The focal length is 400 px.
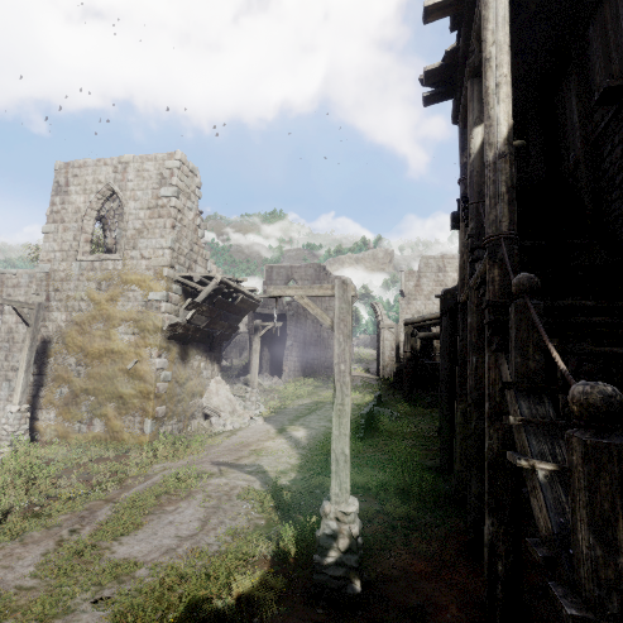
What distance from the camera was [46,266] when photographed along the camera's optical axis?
15950 millimetres

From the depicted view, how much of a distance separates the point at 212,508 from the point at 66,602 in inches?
145

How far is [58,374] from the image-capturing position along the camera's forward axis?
15156 mm

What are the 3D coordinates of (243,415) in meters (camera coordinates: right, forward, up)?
(-3.17, 18.79, -4.68)

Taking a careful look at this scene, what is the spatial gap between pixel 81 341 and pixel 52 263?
12.2ft

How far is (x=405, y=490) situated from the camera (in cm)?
1116

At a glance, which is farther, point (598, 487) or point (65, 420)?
point (65, 420)

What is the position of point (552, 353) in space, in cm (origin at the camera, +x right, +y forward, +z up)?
(209, 368, -34)

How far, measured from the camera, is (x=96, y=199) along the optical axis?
15990mm

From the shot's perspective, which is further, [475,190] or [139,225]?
[139,225]

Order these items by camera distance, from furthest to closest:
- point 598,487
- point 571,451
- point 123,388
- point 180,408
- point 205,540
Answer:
point 180,408 → point 123,388 → point 205,540 → point 571,451 → point 598,487

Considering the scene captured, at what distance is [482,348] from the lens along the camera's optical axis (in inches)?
322

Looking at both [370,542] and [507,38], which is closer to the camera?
[507,38]

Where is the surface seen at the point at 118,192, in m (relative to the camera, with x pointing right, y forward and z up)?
(-7.94, 15.83, 4.90)

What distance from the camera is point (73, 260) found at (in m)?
15.8

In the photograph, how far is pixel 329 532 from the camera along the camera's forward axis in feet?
21.0

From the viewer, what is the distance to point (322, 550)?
6.36 meters

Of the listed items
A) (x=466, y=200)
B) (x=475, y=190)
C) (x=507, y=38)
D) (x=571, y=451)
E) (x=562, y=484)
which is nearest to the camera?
(x=571, y=451)

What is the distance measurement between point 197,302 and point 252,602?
420 inches

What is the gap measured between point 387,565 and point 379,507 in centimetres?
265

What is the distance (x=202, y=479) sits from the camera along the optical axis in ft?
35.7

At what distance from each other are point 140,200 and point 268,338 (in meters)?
23.1

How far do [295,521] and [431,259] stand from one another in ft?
104
